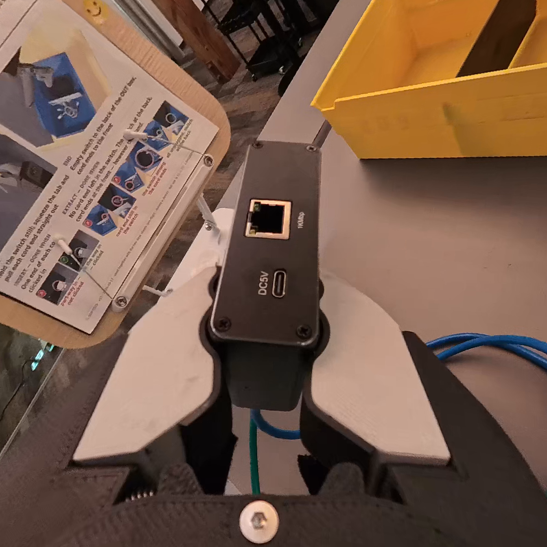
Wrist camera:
- Is the switch near (270, 241) at less than 20 centimetres from the camera?
- yes
- In three-dimensional space, how far apart are the switch near (270, 241) and the yellow bin near (492, 106), in centimeters? Answer in a sentence.
- The estimated distance from the yellow bin near (492, 106) to the switch near (270, 241) is 28.7 centimetres.
- What's the distance from my viewpoint to the dark divider near (500, 17), in centimeters? Answer in a sentence.
- The distance between the lens and the dark divider near (500, 17) is 32.8 centimetres.
- i need the depth for the yellow bin near (492, 106)
Report lengths in centimeters. Answer in a sentence.
- The yellow bin near (492, 106) is at a depth of 28.1 centimetres.
- Say how far the dark divider near (500, 17) is from the point at (173, 348). Report lengths in centimeters. Answer in a sentence.
- The estimated distance from the point at (173, 348) to the dark divider near (500, 17) is 42.9 centimetres.
- How much distance separates the camera from the point at (141, 314), in centimeters? Answer in a sentence.
- The distance from the camera to the point at (141, 314) is 209.6 centimetres.
